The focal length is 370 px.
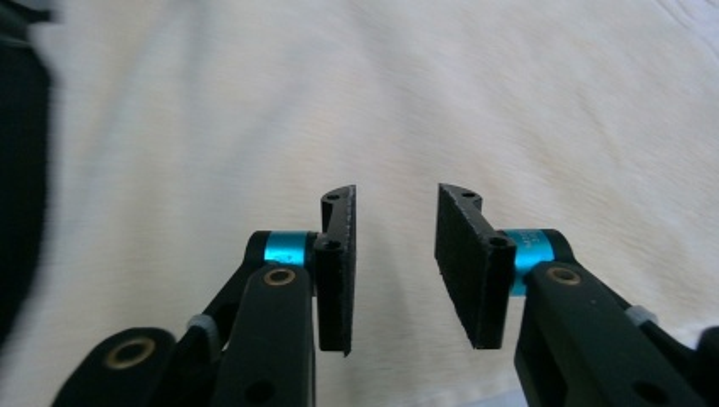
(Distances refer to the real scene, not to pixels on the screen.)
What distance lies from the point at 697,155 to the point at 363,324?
0.591 ft

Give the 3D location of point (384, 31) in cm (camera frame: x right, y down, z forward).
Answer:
(1.5, -10.6, 22.6)

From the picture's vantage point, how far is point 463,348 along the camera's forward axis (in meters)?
0.14

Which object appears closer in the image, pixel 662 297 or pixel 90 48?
pixel 662 297

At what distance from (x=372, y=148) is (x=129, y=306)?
0.12 metres

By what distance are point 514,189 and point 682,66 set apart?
0.448 feet

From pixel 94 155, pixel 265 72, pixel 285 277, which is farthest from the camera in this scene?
pixel 265 72

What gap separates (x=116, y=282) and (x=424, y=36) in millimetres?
207

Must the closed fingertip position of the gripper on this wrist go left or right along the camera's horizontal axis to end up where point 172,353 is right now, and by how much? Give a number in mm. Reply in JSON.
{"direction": "left", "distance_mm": 36}

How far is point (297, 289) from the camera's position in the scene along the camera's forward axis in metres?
0.07

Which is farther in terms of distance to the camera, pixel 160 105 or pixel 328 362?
pixel 160 105

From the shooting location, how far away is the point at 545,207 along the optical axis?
164 millimetres

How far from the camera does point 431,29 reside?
0.23 metres

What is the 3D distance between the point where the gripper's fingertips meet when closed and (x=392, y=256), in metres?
0.04

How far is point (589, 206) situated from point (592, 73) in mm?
89

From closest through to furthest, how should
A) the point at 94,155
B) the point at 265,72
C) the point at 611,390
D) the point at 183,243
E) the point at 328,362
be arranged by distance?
1. the point at 611,390
2. the point at 328,362
3. the point at 183,243
4. the point at 94,155
5. the point at 265,72

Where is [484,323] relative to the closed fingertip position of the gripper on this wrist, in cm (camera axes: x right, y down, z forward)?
(1.8, 1.9, -3.4)

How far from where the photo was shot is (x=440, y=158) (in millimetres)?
178

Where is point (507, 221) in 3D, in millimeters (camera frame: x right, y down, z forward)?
(65, 8, 161)

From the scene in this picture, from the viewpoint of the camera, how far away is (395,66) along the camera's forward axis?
210 millimetres

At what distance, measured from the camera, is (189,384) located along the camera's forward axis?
2.17 inches

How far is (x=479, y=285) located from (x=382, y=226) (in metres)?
0.09

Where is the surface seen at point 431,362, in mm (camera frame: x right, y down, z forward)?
(27, 58, 134)

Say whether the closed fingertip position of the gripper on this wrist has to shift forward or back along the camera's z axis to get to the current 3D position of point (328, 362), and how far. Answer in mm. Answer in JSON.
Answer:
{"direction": "forward", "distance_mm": 22}

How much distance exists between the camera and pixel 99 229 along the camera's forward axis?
0.16 metres

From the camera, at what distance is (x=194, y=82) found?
20.7cm

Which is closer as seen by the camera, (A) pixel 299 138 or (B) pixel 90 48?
(A) pixel 299 138
